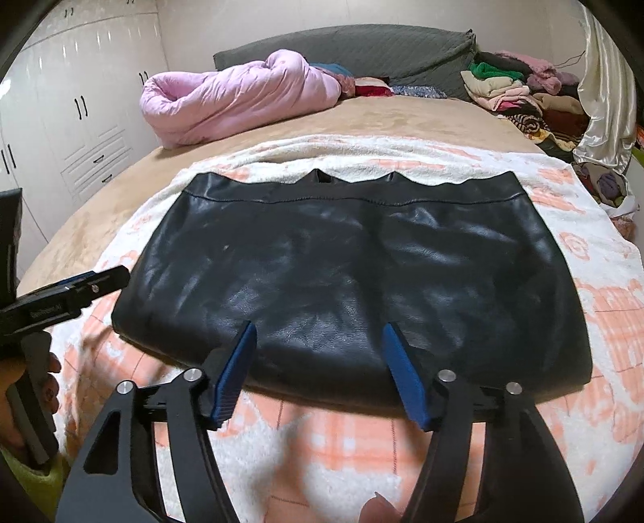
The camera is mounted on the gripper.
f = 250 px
How far away does the black leather skirt at pixel (354,278) sit from the point where this was shot? Answer in a sentence. If it isn't there, say "none". From the viewpoint of this photo, the black leather skirt at pixel (354,278) is 18.6 cm away.
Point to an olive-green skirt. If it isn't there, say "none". none
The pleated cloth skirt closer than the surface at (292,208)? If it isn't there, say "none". none
Locate a rolled pink quilt and estimate the distance from the camera (centimetres). If it isn't there, say "none". (238,101), 73.3 cm
